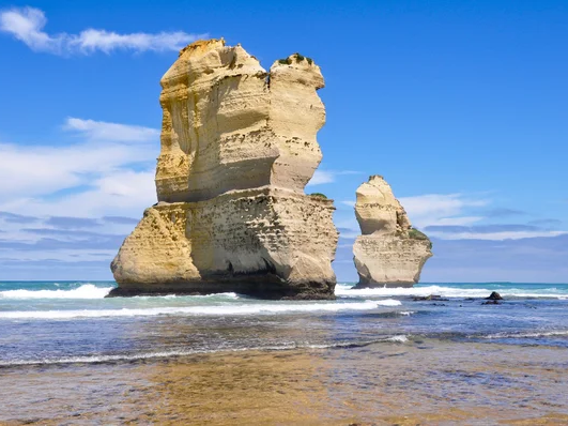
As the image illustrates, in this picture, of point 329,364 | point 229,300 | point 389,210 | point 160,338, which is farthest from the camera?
point 389,210

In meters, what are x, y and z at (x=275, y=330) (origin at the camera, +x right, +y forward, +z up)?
(-0.20, 14.76, -2.79)

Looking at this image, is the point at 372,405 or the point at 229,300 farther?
the point at 229,300

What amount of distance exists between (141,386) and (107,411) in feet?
4.24

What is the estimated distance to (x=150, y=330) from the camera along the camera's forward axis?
14.4 meters

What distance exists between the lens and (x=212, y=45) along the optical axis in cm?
3519

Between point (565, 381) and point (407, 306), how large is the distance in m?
20.4

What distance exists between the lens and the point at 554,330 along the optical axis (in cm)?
1676

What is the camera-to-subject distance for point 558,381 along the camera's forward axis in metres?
8.37

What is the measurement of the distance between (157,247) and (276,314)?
1574 cm

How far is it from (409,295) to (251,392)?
40.2m

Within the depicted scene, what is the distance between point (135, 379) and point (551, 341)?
9.64 meters

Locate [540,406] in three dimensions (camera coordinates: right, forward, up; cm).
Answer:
(279, 673, -210)

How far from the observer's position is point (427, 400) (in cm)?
696

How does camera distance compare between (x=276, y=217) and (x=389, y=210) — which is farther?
(x=389, y=210)

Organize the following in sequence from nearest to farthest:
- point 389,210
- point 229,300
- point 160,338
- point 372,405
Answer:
1. point 372,405
2. point 160,338
3. point 229,300
4. point 389,210

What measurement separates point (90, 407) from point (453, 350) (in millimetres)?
7357

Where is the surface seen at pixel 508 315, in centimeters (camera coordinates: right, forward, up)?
(864, 2385, -393)

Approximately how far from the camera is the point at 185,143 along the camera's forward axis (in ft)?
117

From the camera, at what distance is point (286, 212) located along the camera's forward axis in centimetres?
2945

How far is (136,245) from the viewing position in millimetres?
34825

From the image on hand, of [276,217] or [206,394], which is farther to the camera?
[276,217]

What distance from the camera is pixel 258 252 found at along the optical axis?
29727mm
